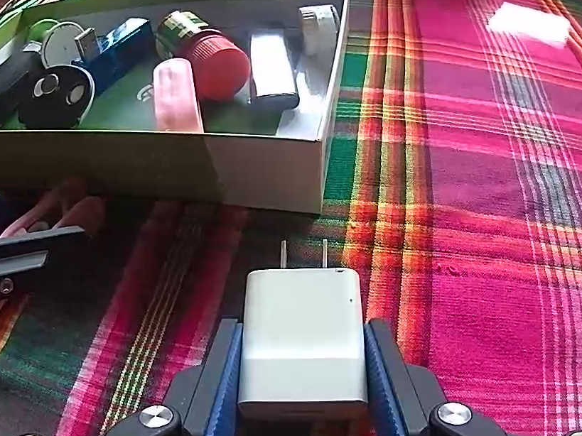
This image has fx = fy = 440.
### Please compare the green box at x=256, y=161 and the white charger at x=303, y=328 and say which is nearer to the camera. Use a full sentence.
From the camera's viewpoint, the closer of the green box at x=256, y=161 and the white charger at x=303, y=328 is the white charger.

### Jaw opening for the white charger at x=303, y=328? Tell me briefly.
The estimated width of the white charger at x=303, y=328 is 0.031m.

